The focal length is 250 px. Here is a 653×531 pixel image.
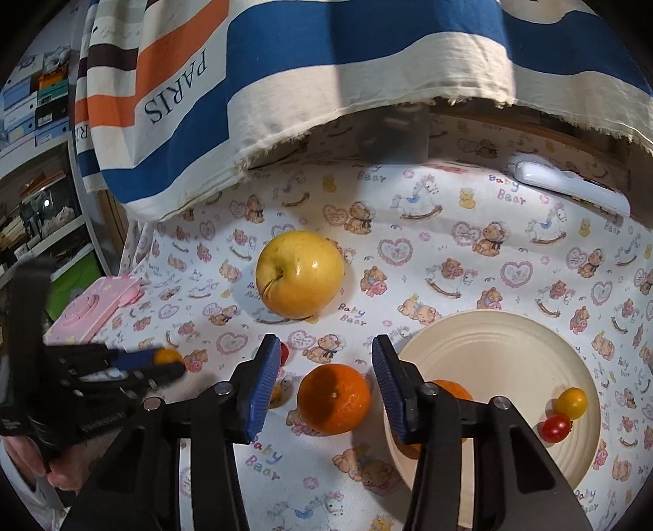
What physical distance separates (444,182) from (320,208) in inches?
5.08

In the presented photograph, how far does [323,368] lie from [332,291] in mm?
94

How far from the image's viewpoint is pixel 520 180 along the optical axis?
0.530 ft

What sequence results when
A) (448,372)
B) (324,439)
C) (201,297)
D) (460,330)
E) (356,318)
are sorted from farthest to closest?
(201,297), (356,318), (460,330), (448,372), (324,439)

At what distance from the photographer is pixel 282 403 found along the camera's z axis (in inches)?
7.12

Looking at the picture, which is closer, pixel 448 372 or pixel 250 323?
pixel 448 372

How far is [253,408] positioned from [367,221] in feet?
0.69

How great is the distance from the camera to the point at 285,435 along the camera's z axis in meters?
0.16

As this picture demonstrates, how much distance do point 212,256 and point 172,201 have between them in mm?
116

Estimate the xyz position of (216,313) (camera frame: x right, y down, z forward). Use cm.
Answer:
(-13.7, 4.7, 28.7)

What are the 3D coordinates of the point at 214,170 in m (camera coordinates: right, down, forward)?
(-0.117, -0.109, 0.227)

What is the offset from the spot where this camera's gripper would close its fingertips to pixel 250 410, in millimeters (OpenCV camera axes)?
(-26, 7, -59)

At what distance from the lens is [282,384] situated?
0.649 feet

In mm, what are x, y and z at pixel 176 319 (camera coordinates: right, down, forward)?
(-195, 57, 281)

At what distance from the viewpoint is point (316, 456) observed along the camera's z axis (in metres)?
0.14

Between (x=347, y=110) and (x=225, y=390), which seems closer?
(x=225, y=390)

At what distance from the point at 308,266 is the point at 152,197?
25.3 cm

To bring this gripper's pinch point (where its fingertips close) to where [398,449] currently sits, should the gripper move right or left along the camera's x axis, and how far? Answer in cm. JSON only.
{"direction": "right", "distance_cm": 4.2}

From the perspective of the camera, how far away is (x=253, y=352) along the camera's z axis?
23.0 centimetres

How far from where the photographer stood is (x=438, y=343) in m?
0.20

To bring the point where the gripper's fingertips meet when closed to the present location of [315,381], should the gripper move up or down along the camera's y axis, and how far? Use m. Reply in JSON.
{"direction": "down", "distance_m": 0.033}

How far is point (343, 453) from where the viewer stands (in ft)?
0.46

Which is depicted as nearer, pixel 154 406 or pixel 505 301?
pixel 154 406

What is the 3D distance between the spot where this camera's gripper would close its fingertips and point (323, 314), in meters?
0.14

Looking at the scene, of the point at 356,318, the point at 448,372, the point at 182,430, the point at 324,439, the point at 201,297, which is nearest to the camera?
the point at 182,430

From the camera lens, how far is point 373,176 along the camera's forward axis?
0.22m

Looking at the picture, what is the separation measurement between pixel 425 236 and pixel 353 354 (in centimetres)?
13.1
